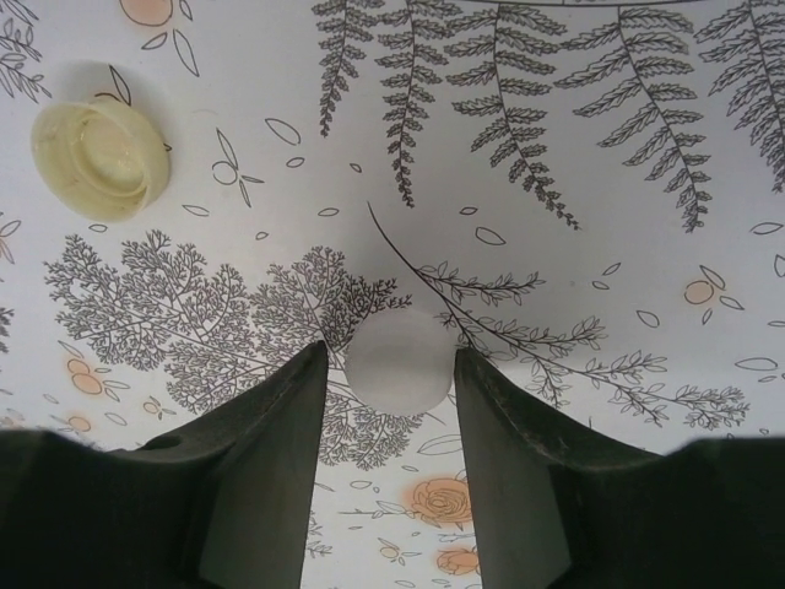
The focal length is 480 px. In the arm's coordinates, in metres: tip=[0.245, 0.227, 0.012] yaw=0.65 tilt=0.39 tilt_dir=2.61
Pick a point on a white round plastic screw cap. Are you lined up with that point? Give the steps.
White round plastic screw cap: pixel (401, 350)
Going straight down, the gripper lands at: (389, 354)
Error right in the image ≈ 0.005 m
Error up in the image ≈ 0.007 m
Image right, in the arm's axes = (cos(yaw), sin(yaw)) = (cos(0.65), sin(0.65)) = (0.796, 0.605)
Image up, in the arm's axes = (-sin(yaw), cos(yaw)) = (-0.605, 0.796)
Move = error right × image right + error up × image up = 0.005 × (0.796, 0.605) + 0.007 × (-0.605, 0.796) = (0.000, 0.009) m
New position = tip + move = (0.245, 0.227) + (0.000, 0.009) = (0.245, 0.236) m
Length of the move = √(0.000² + 0.009²) = 0.009 m
Lined up (within 0.02 m)? 0.009 < 0.02, so yes
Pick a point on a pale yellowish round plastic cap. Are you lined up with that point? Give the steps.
Pale yellowish round plastic cap: pixel (99, 153)
Going straight down, the gripper lands at: (389, 354)
Error right in the image ≈ -0.079 m
Error up in the image ≈ 0.059 m
Image right, in the arm's axes = (cos(yaw), sin(yaw)) = (cos(0.65), sin(0.65)) = (0.796, 0.605)
Image up, in the arm's axes = (-sin(yaw), cos(yaw)) = (-0.605, 0.796)
Move = error right × image right + error up × image up = -0.079 × (0.796, 0.605) + 0.059 × (-0.605, 0.796) = (-0.099, -0.001) m
New position = tip + move = (0.245, 0.227) + (-0.099, -0.001) = (0.146, 0.226) m
Length of the move = √((-0.099)² + (-0.001)²) = 0.099 m
Lined up (within 0.02 m)? 0.099 ≥ 0.02, so no
